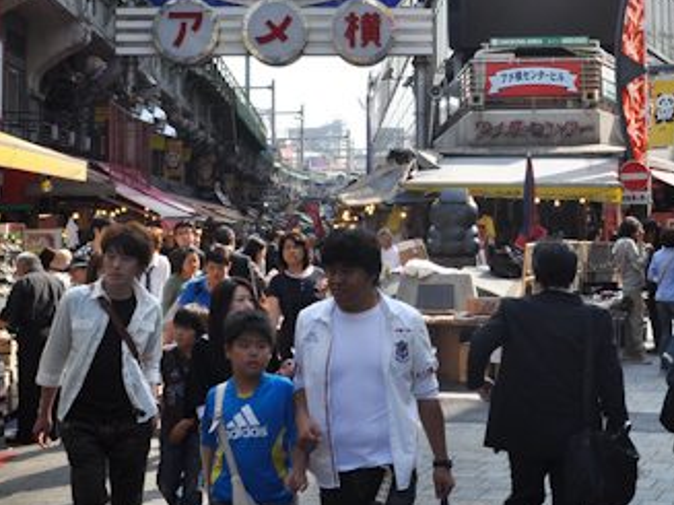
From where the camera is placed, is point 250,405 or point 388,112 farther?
point 388,112

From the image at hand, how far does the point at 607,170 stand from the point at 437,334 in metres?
15.9

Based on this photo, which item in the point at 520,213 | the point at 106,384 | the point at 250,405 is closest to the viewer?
the point at 250,405

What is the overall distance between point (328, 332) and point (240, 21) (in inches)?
841

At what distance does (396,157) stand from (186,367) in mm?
21964

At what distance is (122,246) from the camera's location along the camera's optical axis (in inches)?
239

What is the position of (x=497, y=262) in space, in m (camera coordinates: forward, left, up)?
(17.24, -2.28, -0.15)

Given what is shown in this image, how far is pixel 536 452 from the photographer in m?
5.39

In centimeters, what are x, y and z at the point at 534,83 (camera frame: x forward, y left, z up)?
(3727, -614, 525)

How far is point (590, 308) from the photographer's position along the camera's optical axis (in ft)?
17.6

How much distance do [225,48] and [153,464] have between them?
54.4 feet

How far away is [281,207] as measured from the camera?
253 feet

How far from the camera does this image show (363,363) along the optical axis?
15.2 feet

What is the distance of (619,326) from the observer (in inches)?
639

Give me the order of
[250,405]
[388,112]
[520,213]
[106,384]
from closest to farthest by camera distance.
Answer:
[250,405]
[106,384]
[520,213]
[388,112]

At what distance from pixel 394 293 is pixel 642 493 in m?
5.90

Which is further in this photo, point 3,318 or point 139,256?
point 3,318

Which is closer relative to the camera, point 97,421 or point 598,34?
point 97,421

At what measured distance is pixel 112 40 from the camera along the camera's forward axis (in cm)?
2787

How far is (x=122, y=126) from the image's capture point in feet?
119

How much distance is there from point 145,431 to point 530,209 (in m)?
15.0

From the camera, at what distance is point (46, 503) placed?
8619 mm

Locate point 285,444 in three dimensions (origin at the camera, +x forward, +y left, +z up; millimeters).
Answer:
(4875, 187, -735)
